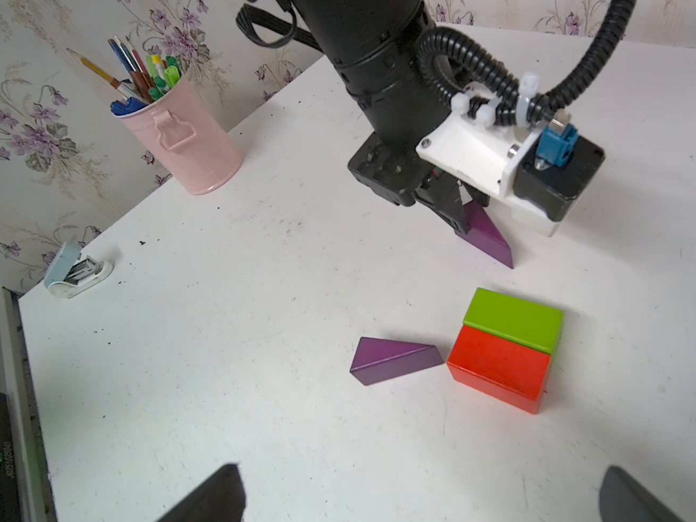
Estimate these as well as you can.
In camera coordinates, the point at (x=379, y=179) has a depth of 0.243 meters.
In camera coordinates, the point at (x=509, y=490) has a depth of 0.194 meters.
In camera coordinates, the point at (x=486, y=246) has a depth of 0.288 meters.
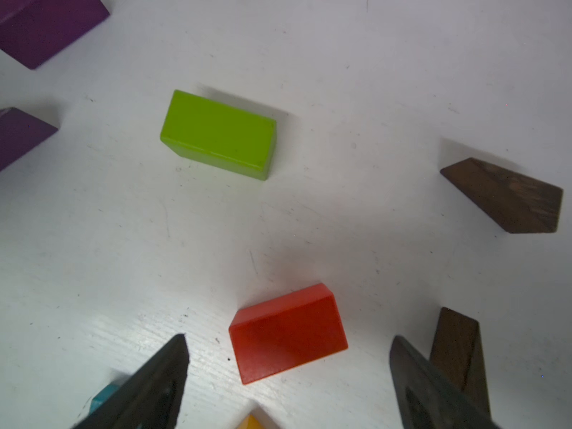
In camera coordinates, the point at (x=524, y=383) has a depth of 0.166 meters.
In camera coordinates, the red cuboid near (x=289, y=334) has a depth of 0.130 meters.
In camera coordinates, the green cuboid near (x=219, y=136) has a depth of 0.135 meters.
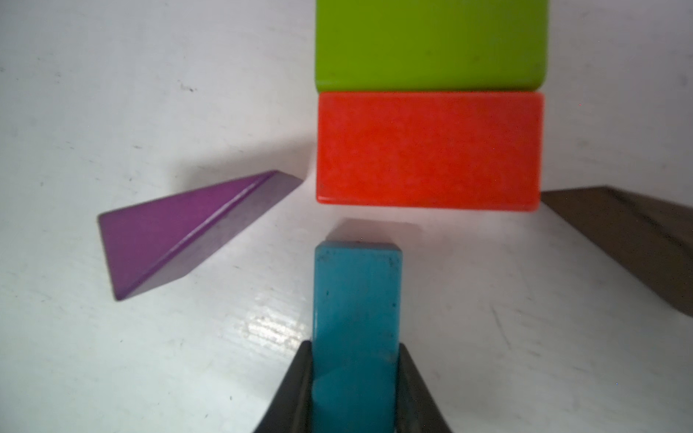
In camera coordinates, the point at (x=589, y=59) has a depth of 0.089 meters.
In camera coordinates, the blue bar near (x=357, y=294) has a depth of 0.081 meters.
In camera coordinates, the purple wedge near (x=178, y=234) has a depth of 0.075 meters.
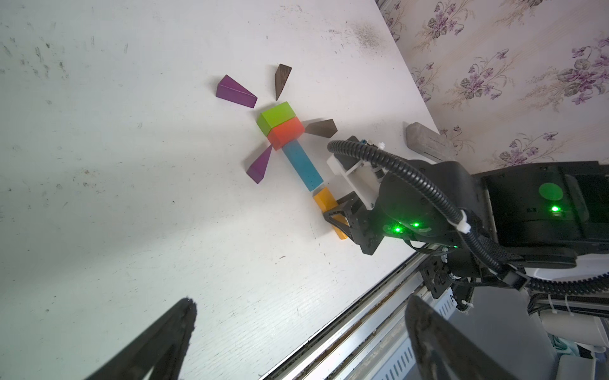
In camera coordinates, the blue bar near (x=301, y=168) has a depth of 0.381 meters.
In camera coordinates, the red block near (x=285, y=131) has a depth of 0.367 meters.
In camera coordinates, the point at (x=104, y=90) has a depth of 0.287 meters.
